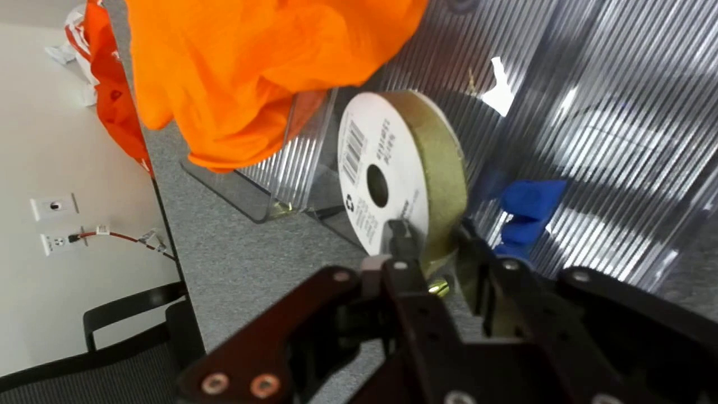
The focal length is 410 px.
Prompt: Need the closer of the surface at (25, 177) and the gold ribbon spool at (403, 169) to the camera.
Response: the gold ribbon spool at (403, 169)

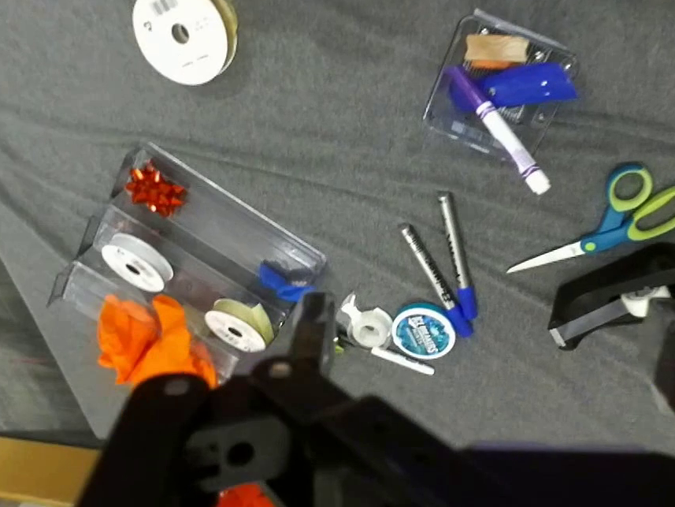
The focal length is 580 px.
Prompt: Need the closer of the surface at (127, 88) and the black tape dispenser at (630, 295) to the camera.
Response: the black tape dispenser at (630, 295)

